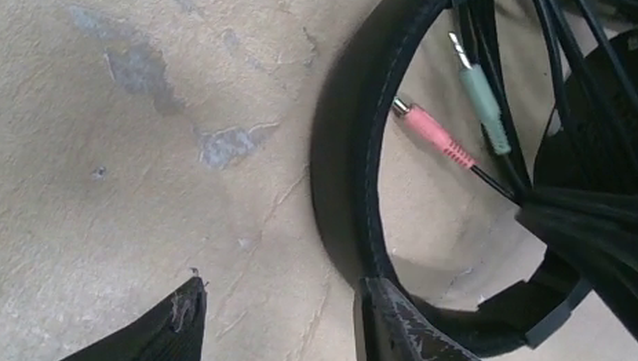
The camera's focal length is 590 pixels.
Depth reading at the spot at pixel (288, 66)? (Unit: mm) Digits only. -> 200
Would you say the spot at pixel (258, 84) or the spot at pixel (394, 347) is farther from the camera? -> spot at pixel (258, 84)
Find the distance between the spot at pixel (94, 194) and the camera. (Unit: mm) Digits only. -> 172
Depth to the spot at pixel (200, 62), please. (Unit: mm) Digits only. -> 182
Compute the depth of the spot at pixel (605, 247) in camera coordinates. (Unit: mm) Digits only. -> 193
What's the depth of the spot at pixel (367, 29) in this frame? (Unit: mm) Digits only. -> 201
